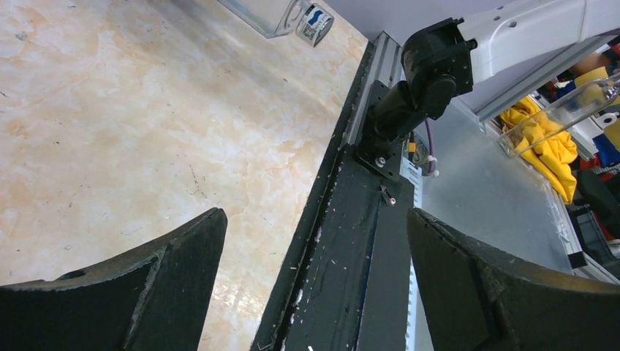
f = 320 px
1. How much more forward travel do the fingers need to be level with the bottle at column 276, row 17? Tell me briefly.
Approximately 21.2 centimetres.
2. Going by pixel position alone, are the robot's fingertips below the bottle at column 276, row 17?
Yes.
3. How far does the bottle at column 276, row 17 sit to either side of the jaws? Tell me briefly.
Just about 3.5 centimetres left.
